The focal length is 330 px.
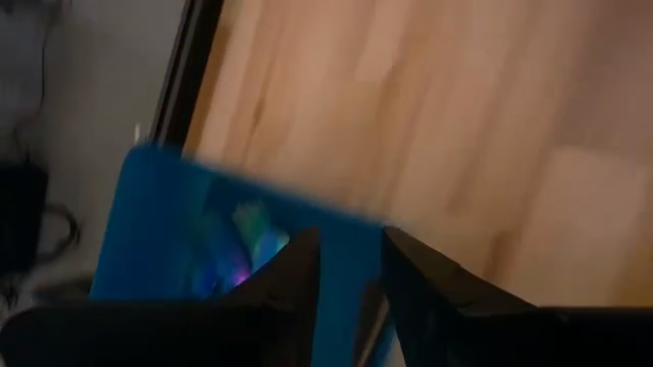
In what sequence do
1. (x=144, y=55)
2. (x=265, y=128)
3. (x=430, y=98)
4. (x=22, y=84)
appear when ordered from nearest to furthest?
(x=430, y=98) < (x=265, y=128) < (x=144, y=55) < (x=22, y=84)

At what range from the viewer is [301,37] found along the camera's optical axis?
0.23 meters

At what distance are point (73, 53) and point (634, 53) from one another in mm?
2413

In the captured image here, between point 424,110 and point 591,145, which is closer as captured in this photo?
point 591,145

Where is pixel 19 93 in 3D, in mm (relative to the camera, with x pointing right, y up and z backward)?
(-1914, 580, -2028)

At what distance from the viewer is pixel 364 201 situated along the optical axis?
8.16 inches

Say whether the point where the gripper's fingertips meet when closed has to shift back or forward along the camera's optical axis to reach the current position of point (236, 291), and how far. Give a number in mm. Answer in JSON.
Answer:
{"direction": "back", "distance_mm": 46}

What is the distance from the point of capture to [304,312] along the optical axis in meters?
0.07

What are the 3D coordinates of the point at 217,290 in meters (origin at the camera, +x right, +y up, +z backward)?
(-0.081, -0.076, -0.242)

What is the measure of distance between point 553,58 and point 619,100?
3.6 cm

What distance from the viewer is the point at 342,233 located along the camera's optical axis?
0.21m

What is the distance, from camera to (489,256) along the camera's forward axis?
0.18 m

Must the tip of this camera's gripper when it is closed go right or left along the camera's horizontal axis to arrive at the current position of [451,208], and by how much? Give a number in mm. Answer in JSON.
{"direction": "right", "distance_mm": 59}

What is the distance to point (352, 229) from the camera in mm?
207

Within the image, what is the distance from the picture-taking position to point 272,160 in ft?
0.78

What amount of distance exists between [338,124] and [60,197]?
2.15 meters

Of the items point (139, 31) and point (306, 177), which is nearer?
point (306, 177)

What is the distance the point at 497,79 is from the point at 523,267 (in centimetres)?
10.2

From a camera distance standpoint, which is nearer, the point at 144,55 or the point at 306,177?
the point at 306,177

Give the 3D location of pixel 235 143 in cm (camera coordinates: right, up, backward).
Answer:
(-7.2, 3.3, -25.3)

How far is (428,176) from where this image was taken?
0.19 m

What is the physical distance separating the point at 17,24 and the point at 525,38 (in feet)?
9.86

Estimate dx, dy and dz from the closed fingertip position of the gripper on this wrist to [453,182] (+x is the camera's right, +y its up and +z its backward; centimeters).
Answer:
(6.0, 2.1, -7.7)

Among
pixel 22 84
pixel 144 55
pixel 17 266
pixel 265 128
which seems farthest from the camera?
pixel 22 84

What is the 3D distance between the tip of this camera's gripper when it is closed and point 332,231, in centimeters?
10.4

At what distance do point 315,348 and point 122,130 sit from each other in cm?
177.2

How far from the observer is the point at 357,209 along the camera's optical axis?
0.684 feet
